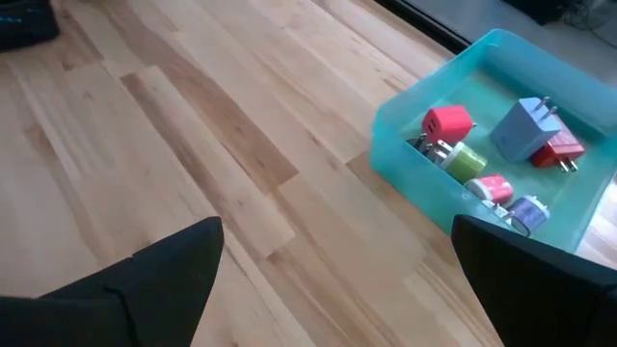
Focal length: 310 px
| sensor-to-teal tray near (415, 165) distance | 27 cm |
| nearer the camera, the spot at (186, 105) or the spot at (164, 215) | The spot at (164, 215) |
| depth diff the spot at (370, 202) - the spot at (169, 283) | 23 cm |
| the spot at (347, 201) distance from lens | 30 cm |
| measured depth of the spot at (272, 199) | 30 cm |
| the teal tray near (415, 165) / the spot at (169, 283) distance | 24 cm |
